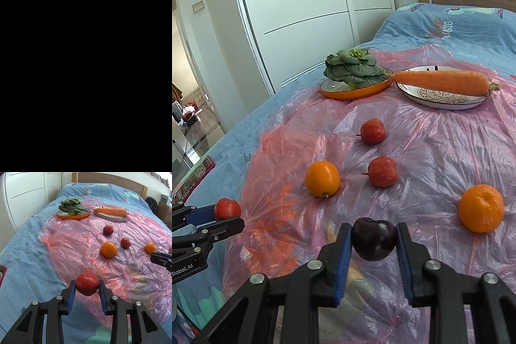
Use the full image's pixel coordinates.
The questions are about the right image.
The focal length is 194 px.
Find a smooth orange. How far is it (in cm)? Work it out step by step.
Pixel: (323, 178)
Edge pixels: (323, 160), (323, 198)
Size in the image = 198 - 160 = 38 px
Real size ≈ 4.2 cm
Distance from the camera = focal length * real size / size in the image = 194 * 4.2 / 38 = 21.4 cm
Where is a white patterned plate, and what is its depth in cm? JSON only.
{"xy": [442, 97], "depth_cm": 31.3}
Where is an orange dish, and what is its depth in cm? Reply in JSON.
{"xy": [356, 92], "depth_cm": 35.6}
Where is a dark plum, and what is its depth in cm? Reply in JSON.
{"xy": [375, 239], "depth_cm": 10.8}
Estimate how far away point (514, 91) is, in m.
0.306
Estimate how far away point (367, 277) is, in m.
0.151
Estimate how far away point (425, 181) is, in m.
0.203
